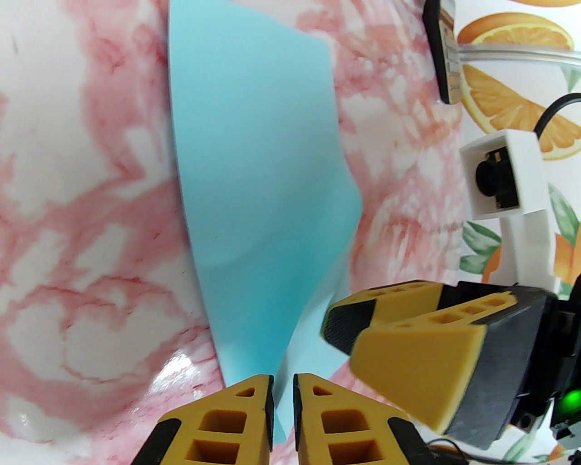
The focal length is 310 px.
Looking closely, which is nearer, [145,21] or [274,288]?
[145,21]

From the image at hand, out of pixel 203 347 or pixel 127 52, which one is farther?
pixel 203 347

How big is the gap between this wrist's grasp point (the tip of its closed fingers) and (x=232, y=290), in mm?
35

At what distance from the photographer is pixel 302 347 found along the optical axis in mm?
149

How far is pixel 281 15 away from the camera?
115 millimetres

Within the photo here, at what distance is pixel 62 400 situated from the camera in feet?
0.209

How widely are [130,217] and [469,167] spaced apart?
0.506 feet

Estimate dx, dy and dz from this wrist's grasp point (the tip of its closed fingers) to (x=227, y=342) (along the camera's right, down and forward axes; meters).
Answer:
(-0.016, -0.004, 0.020)

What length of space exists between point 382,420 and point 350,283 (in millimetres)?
122

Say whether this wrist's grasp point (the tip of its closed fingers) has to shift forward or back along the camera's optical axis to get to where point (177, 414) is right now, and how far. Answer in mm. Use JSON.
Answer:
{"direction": "back", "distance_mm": 29}

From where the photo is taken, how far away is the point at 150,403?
8.9 cm

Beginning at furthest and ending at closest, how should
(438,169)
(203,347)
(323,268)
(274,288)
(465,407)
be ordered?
(438,169) → (323,268) → (274,288) → (203,347) → (465,407)

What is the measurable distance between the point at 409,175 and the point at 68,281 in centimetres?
25.1

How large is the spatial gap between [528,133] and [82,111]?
180 millimetres

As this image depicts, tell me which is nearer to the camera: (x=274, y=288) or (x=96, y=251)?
(x=96, y=251)

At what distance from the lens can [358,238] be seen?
0.596 feet

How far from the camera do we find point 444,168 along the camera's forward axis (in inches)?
13.63

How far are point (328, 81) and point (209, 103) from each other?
7.9 centimetres

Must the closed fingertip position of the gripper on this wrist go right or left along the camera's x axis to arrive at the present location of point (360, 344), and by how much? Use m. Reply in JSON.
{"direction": "right", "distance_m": 0.029}

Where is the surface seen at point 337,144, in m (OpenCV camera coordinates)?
(0.030, -0.047, 0.156)

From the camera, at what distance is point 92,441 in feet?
0.228

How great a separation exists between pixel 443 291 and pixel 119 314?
13.9 cm

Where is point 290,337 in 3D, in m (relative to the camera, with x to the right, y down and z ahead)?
(0.004, 0.049, 0.141)

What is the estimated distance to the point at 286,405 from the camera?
143mm

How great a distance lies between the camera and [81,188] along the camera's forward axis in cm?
6.9

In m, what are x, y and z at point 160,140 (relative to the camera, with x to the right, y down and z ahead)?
(-0.037, -0.029, 0.086)

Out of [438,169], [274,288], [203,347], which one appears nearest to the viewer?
[203,347]
